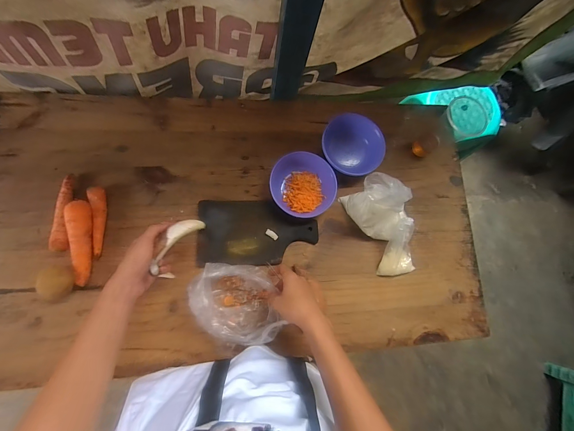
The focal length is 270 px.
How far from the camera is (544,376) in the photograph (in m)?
1.851

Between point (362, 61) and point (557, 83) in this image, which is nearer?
point (362, 61)

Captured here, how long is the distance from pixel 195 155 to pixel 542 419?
2770 mm

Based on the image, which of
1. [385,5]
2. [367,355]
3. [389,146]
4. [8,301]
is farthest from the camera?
[367,355]

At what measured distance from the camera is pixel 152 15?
0.502m

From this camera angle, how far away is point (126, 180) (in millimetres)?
598

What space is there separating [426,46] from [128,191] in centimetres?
88.0

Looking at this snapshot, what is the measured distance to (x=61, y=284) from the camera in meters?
0.513

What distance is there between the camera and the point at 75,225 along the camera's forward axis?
1.735 feet

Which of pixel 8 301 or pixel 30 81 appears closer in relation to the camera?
pixel 8 301

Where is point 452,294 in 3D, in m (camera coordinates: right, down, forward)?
(0.414, 0.197, 0.680)

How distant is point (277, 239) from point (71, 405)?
1.345 feet

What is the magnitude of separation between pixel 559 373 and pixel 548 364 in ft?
0.274

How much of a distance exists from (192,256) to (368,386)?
1.445m

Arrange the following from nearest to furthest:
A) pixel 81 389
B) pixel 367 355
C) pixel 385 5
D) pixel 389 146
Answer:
1. pixel 81 389
2. pixel 385 5
3. pixel 389 146
4. pixel 367 355

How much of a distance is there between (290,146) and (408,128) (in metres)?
0.349

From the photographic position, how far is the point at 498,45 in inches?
33.40

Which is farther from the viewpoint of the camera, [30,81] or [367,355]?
[367,355]

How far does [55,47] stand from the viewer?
519 millimetres

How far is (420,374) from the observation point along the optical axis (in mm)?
1586

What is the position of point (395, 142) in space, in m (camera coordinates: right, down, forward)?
(0.296, -0.200, 0.742)

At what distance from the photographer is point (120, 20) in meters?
0.490

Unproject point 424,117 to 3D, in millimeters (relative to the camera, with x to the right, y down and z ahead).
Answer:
(390, -279, 772)
